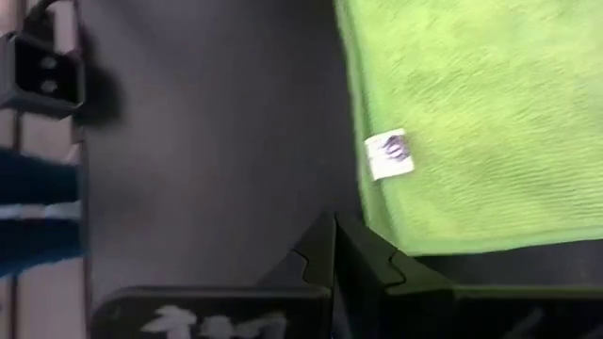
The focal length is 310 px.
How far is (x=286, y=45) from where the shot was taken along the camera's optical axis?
18.7 centimetres

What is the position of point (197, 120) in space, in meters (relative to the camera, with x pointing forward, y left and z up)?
(0.204, 0.070, 0.034)

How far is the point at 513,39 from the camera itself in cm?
14.4

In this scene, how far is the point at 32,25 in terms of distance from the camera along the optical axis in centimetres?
22.1

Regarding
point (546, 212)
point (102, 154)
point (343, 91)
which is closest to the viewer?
point (546, 212)

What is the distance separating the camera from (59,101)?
22.0cm

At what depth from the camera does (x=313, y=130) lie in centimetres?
17.6

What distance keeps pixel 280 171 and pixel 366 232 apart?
3.99 inches

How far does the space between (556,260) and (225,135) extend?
183mm

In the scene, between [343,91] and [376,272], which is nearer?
[376,272]

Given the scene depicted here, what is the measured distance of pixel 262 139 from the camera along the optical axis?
0.612 feet

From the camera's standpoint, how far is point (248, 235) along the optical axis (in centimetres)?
18.4

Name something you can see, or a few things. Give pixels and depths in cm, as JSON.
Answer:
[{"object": "small white tag", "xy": [388, 153], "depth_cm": 15.7}]

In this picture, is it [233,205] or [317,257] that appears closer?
[317,257]

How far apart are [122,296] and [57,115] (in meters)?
0.26

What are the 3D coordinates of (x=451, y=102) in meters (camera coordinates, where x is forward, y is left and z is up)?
(0.151, -0.074, 0.034)

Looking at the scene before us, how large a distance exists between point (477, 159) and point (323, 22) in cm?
11.5

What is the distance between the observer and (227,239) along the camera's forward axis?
0.19 m
